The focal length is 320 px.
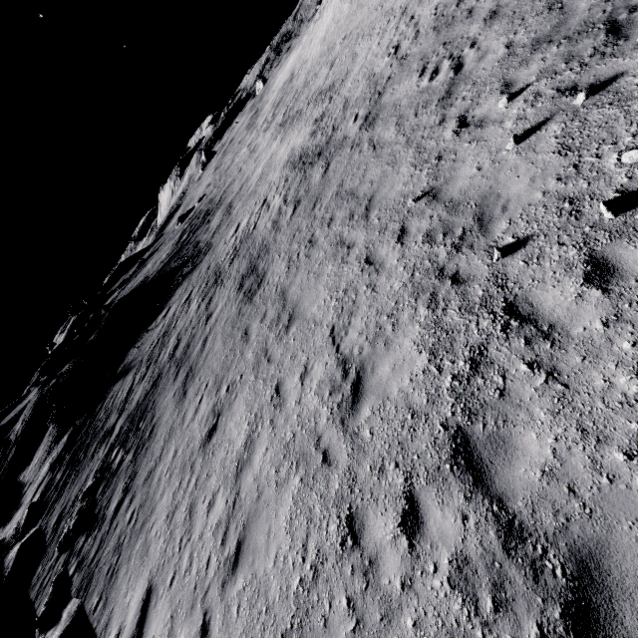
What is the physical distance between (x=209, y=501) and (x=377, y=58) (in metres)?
20.7

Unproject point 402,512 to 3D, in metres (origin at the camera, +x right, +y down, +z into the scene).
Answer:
(1.18, 2.75, 4.53)

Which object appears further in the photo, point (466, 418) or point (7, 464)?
point (7, 464)

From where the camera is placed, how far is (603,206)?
4398 millimetres

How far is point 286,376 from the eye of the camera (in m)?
8.45

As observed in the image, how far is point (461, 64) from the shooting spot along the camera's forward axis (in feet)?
31.4

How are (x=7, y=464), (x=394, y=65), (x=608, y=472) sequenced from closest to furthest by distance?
1. (x=608, y=472)
2. (x=394, y=65)
3. (x=7, y=464)

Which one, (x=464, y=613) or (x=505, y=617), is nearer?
(x=505, y=617)

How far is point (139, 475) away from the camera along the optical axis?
12.4m

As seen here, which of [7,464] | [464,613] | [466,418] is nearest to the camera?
[464,613]

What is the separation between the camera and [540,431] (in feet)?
12.5

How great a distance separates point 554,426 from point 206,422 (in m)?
9.67

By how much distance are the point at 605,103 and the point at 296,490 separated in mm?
8725

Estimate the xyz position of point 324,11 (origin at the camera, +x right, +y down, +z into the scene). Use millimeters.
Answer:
(849, -47631, 49406)

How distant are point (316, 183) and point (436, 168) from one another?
23.9ft

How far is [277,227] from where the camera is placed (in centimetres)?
1534

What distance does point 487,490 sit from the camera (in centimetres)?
391

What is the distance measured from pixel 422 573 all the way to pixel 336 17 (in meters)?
48.7

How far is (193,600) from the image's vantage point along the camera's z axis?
269 inches

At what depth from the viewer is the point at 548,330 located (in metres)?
4.28

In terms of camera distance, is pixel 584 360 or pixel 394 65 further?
pixel 394 65

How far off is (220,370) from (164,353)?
820 cm

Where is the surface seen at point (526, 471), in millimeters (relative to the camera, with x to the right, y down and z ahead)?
(2429, 1777, 3729)
